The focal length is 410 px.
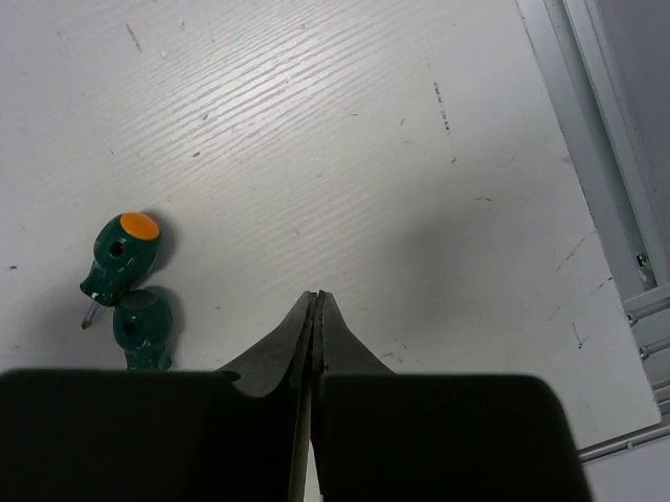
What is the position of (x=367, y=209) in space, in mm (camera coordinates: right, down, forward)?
(19, -28, 244)

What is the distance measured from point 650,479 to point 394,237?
0.259m

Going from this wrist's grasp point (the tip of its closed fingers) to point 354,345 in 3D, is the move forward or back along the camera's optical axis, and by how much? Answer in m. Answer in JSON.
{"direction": "back", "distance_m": 0.053}

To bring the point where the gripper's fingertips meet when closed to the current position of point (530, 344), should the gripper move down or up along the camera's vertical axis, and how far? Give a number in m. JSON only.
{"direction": "down", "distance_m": 0.040}

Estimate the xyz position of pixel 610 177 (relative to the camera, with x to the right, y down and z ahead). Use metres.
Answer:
(0.163, -0.048, 0.241)

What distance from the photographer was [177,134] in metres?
0.236

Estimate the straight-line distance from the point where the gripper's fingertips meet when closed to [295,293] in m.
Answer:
0.115

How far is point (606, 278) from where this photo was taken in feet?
0.818

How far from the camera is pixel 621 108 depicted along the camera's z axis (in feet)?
0.743

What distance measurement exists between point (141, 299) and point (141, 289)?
0.023 m

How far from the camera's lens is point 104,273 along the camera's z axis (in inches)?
9.27

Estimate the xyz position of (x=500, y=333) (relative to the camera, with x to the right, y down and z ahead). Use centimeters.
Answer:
(10.7, 4.9, 26.4)

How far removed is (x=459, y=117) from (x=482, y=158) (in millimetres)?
27

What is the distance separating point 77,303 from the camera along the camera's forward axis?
27.3 cm

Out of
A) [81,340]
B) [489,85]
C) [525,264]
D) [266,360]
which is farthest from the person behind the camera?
[81,340]

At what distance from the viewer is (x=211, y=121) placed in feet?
0.765

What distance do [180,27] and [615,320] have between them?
311 mm

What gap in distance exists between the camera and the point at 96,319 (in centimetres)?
27.6

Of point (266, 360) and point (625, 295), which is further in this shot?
point (625, 295)

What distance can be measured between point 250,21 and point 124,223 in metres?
0.130

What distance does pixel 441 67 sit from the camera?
0.219 metres

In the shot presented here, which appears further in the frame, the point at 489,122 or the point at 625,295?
the point at 625,295

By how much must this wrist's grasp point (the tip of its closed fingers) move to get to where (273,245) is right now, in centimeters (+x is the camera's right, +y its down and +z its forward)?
(-3.2, -2.4, 10.5)

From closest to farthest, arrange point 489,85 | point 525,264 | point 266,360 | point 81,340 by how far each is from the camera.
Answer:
point 266,360, point 489,85, point 525,264, point 81,340

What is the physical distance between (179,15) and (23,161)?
0.131 metres

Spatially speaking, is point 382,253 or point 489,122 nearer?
point 489,122

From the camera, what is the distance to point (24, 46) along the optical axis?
8.90 inches
